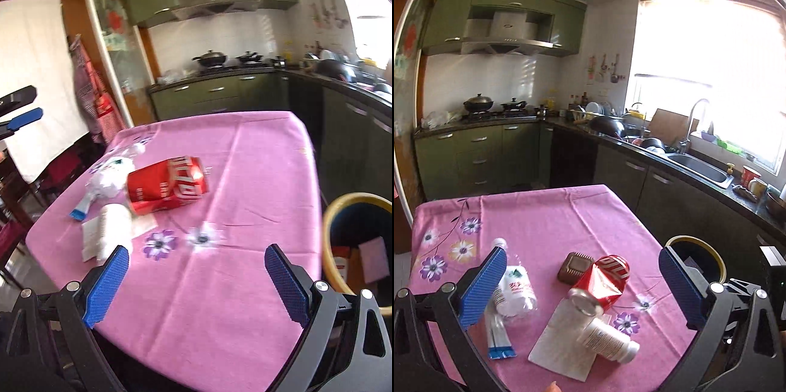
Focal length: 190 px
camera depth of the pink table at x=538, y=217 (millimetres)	477
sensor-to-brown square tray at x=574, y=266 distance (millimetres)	322
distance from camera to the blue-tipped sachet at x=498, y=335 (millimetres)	183
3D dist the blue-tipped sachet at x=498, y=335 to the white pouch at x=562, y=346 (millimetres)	96
